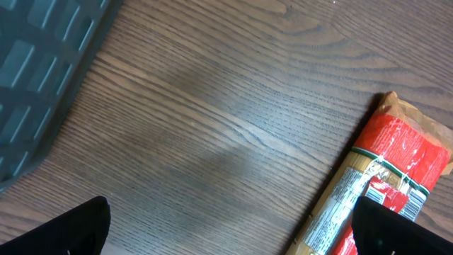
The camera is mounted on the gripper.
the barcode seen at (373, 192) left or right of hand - Right
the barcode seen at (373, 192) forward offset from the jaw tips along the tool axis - 8.5cm
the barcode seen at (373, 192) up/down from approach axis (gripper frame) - 6.7cm down
